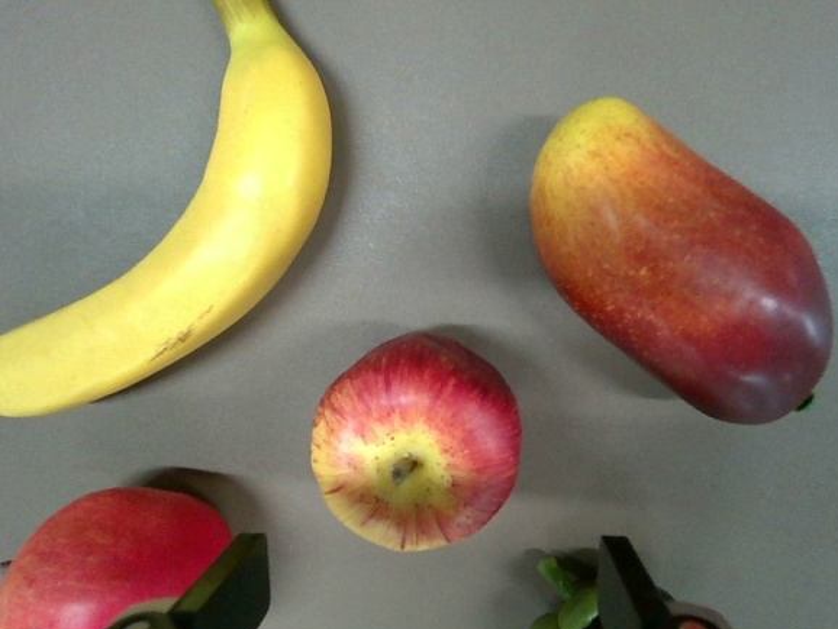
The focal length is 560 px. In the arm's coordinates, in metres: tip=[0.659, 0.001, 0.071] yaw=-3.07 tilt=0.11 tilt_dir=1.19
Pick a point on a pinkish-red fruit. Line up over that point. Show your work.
Pinkish-red fruit: at (102, 558)
Going straight down, the gripper lands at: (438, 541)
Offset right in the picture ≈ -0.117 m
Offset up in the picture ≈ -0.011 m
Picture right, in the arm's axes = (cos(yaw), sin(yaw)) = (cos(-3.07), sin(-3.07)) = (-0.997, -0.072)
Picture up, in the arm's axes = (-sin(yaw), cos(yaw)) = (0.072, -0.997)
Move = offset right × picture right + offset up × picture up = -0.117 × (-0.997, -0.072) + (-0.011) × (0.072, -0.997) = (0.116, 0.019) m
New position = tip + move = (0.659, 0.001) + (0.116, 0.019) = (0.775, 0.020) m
Distance to move = √(0.116² + 0.019²) = 0.118 m
Lined up already (within 0.02 m)? 0.118 ≥ 0.02, so no
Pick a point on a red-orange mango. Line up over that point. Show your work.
Red-orange mango: at (679, 261)
Going straight down, the gripper lands at: (438, 541)
Offset right in the picture ≈ 0.071 m
Offset up in the picture ≈ 0.086 m
Picture right, in the arm's axes = (cos(yaw), sin(yaw)) = (cos(-3.07), sin(-3.07)) = (-0.997, -0.072)
Picture up, in the arm's axes = (-sin(yaw), cos(yaw)) = (0.072, -0.997)
Move = offset right × picture right + offset up × picture up = 0.071 × (-0.997, -0.072) + 0.086 × (0.072, -0.997) = (-0.065, -0.091) m
New position = tip + move = (0.659, 0.001) + (-0.065, -0.091) = (0.594, -0.090) m
Distance to move = √((-0.065)² + (-0.091)²) = 0.112 m
Lined up already (within 0.02 m)? 0.112 ≥ 0.02, so no
